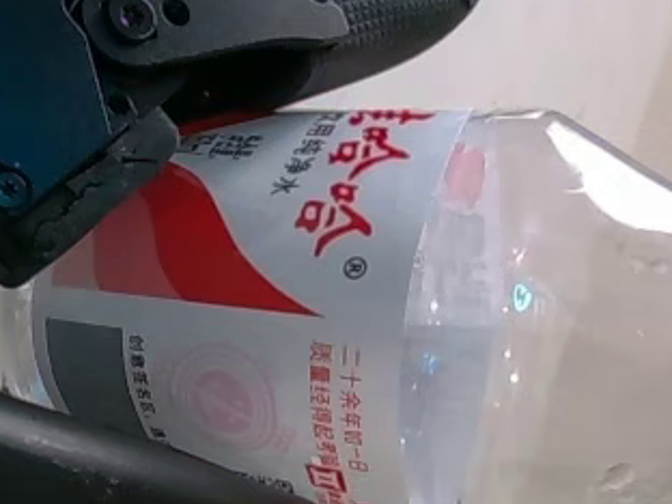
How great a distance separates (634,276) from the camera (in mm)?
97

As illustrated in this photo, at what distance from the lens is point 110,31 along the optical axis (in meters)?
0.082

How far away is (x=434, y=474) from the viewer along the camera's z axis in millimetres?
95

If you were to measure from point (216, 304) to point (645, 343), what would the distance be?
0.048 m

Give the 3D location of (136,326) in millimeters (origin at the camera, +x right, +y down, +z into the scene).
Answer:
(-24, 9, 101)

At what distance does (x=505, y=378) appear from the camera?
0.094 metres

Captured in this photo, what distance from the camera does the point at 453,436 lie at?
9.4 cm

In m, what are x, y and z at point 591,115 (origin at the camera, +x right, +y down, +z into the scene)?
(0.197, -0.105, 0.677)

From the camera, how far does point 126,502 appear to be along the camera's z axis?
0.065 metres

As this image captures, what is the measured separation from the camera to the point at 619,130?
0.795 metres

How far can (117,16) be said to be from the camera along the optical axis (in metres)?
0.082

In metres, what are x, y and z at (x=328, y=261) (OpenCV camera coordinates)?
(-0.001, 0.001, 0.092)

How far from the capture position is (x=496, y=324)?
0.307ft
